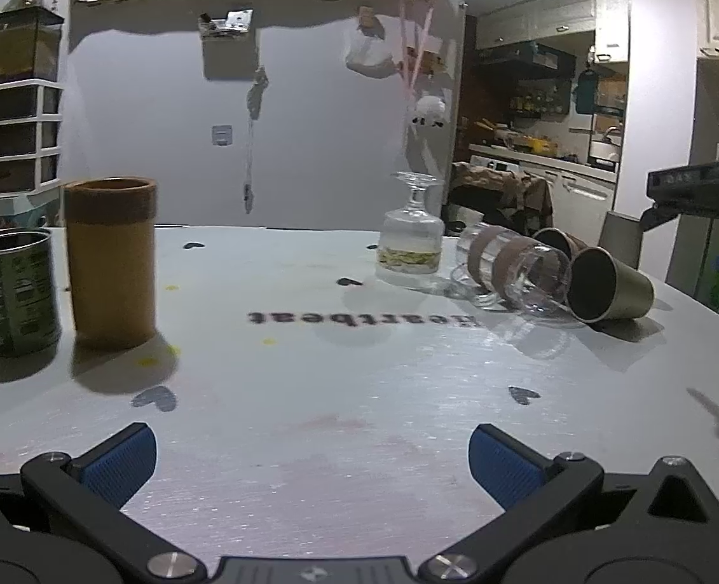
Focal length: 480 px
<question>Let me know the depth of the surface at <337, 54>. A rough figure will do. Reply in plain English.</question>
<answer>The distance from the camera to the surface at <337, 54> is 1.18m.</answer>
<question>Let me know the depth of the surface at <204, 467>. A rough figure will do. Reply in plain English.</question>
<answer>The distance from the camera to the surface at <204, 467> is 0.22m.</answer>
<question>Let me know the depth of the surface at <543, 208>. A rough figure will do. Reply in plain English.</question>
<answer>The distance from the camera to the surface at <543, 208> is 1.56m.</answer>
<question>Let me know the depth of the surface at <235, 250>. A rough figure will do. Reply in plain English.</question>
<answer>The distance from the camera to the surface at <235, 250> is 0.59m.</answer>
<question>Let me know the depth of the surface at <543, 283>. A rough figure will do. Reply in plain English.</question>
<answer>The distance from the camera to the surface at <543, 283> is 0.49m.</answer>
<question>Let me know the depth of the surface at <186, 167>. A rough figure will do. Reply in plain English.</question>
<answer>The distance from the camera to the surface at <186, 167> is 1.20m.</answer>
